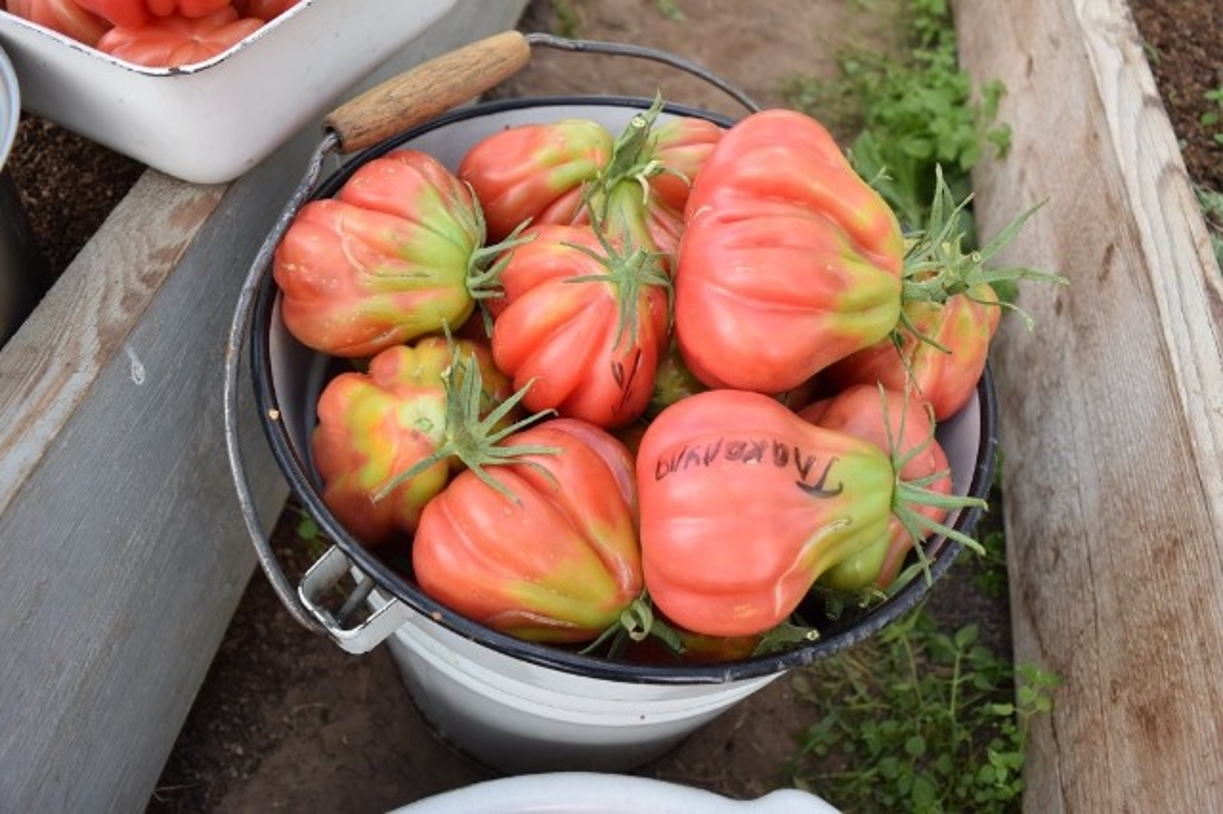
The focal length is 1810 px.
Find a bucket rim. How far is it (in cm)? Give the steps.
Pixel: (553, 652)
Edges: (255, 325), (885, 623)
Size in the image = √((885 - 255)² + (623 - 325)²) = 697 px
Physical size ≈ 25.3 cm
Distance = focal length · physical size / size in the image = 1810 · 25.3 / 697 = 65.7 cm
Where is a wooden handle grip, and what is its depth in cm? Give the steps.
Pixel: (427, 90)
Edges: (337, 134), (528, 44)
Size in the image = √((528 - 337)² + (134 - 44)²) = 211 px
Physical size ≈ 9.0 cm
Distance = focal length · physical size / size in the image = 1810 · 9.0 / 211 = 77.2 cm
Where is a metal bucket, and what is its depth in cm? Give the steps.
Pixel: (497, 665)
Edges: (257, 304), (709, 717)
Size in the image = √((709 - 257)² + (717 - 304)²) = 612 px
Physical size ≈ 24.8 cm
Distance = focal length · physical size / size in the image = 1810 · 24.8 / 612 = 73.3 cm
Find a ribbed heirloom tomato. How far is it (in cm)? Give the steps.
Pixel: (763, 509)
Edges: (641, 524), (981, 501)
Size in the image = √((981 - 641)² + (524 - 501)²) = 341 px
Physical size ≈ 12.1 cm
Distance = focal length · physical size / size in the image = 1810 · 12.1 / 341 = 64.2 cm
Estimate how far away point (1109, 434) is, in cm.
87.2
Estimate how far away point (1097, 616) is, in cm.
85.0
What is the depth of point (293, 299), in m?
0.72
